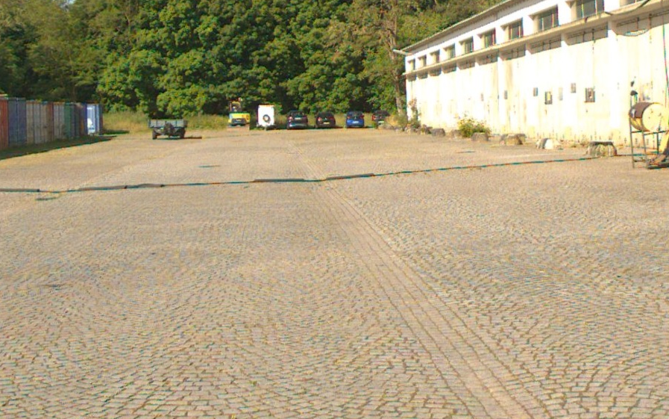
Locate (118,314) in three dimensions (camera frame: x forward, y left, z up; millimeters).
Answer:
(9397, 1638, -755)

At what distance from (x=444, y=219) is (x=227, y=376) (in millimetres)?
10039

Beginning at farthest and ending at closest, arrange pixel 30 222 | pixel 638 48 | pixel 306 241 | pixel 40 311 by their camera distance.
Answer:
pixel 638 48 → pixel 30 222 → pixel 306 241 → pixel 40 311

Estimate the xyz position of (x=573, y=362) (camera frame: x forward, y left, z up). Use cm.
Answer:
(715, -142, -86)

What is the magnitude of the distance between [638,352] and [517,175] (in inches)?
734

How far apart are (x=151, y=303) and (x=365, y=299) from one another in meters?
1.76

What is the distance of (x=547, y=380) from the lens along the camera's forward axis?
22.2ft

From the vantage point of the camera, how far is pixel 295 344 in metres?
7.99

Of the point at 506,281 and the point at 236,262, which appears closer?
the point at 506,281

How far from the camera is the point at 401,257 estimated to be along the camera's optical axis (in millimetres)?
13055

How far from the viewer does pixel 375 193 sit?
2383 cm

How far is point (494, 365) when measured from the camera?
7.41 m

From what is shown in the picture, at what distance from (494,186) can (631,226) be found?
873 cm

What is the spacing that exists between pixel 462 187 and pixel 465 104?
42.2m

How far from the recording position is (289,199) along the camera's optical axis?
2269 centimetres

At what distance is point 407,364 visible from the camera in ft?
24.4

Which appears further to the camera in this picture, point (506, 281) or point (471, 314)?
point (506, 281)

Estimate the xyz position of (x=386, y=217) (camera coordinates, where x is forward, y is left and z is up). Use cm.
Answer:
(1798, -78, -11)

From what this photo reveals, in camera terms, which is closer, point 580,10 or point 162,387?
point 162,387

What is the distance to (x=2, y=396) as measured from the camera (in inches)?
267

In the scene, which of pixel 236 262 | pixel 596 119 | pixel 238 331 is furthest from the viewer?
pixel 596 119

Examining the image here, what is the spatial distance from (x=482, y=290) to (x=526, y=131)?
40390mm

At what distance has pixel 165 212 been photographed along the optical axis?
2016 centimetres
